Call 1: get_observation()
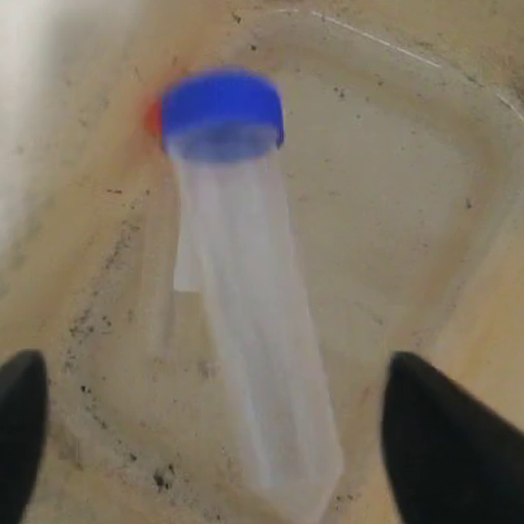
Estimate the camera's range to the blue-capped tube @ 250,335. approx. 27.2 centimeters
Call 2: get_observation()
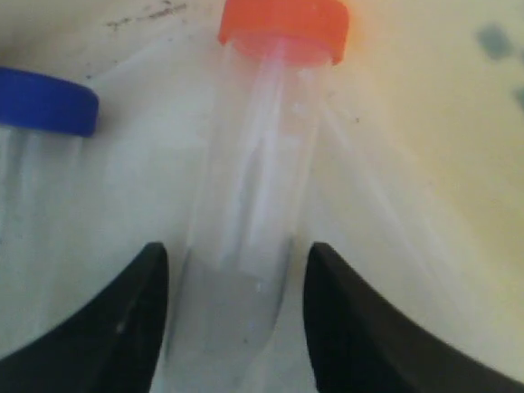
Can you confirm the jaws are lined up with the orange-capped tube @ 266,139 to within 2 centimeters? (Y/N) N
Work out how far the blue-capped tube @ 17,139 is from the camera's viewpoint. approx. 12.8 centimeters
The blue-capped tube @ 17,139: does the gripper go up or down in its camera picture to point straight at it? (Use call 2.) up
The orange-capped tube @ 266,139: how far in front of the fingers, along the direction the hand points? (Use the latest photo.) approx. 2.0 centimeters
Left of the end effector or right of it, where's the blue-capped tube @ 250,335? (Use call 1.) right
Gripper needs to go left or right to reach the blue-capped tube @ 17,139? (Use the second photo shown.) left
